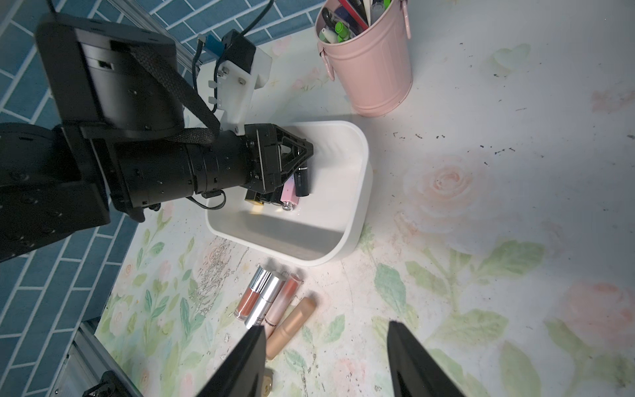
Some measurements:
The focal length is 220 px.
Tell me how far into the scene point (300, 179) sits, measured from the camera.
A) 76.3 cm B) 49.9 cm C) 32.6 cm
C
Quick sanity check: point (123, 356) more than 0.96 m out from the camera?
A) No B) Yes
A
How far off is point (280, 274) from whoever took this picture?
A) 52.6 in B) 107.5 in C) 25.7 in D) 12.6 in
D
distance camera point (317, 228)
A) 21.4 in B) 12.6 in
B
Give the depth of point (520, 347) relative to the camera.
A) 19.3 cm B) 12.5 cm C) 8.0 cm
A
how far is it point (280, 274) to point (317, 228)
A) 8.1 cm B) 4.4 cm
A
